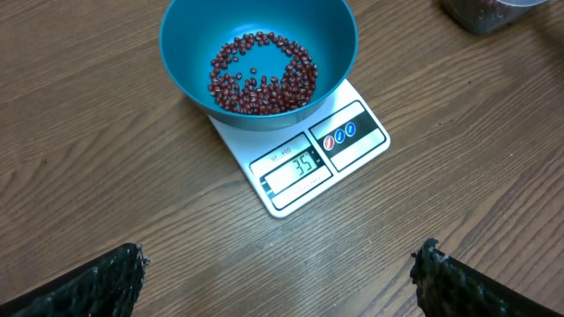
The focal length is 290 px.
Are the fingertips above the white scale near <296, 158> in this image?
No
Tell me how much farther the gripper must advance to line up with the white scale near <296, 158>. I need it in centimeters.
Approx. 19.2 cm
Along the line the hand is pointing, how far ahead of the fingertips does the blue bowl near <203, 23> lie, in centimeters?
Approx. 24.2 cm
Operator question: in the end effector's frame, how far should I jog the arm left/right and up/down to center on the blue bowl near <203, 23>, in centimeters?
7.9 cm left, 6.9 cm up
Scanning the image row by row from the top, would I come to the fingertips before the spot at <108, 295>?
Yes
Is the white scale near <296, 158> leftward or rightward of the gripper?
Right
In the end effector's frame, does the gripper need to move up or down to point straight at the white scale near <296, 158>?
Down
